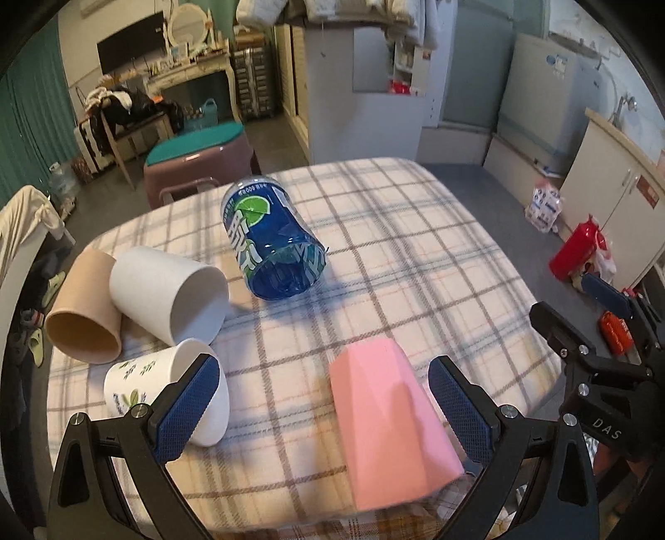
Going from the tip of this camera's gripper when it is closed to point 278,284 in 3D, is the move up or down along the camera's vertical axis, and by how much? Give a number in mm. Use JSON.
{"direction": "up", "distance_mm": 35}

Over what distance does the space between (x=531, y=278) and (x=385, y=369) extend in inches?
44.50

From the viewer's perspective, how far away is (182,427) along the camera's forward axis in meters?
0.069

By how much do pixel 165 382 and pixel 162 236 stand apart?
238 millimetres

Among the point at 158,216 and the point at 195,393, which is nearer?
the point at 195,393

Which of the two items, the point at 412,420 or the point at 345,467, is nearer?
the point at 412,420

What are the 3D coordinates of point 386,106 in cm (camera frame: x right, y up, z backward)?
(30.5, 85.0, -98.5)

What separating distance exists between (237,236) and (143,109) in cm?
168.9

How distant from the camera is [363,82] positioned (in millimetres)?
927

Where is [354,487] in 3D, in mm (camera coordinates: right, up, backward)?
(16, -102, -98)

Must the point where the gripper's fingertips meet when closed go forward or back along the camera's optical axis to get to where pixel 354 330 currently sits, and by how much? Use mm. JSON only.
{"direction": "forward", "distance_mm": 75}

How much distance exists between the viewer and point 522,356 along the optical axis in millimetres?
179

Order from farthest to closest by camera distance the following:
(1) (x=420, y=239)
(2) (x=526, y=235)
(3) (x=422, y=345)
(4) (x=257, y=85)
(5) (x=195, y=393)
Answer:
(4) (x=257, y=85), (2) (x=526, y=235), (1) (x=420, y=239), (3) (x=422, y=345), (5) (x=195, y=393)

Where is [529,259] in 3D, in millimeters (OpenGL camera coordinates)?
(969, 117, -907)

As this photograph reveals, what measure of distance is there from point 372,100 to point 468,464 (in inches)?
50.59

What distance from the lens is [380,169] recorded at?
347 millimetres

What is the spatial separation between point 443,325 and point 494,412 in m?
0.151

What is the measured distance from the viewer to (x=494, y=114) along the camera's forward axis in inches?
42.29

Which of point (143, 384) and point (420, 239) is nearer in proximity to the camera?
point (143, 384)

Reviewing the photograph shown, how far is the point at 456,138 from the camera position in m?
1.210

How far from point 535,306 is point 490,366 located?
0.087 meters

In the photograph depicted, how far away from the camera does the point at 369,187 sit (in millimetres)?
320

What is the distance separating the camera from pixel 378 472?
98mm

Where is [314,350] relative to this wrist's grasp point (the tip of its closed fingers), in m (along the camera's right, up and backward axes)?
(-0.007, -0.017, -0.067)

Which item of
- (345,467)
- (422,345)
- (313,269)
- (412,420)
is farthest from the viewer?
(313,269)

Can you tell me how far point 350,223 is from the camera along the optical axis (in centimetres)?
27.8

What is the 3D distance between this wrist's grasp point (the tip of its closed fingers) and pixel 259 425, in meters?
0.088
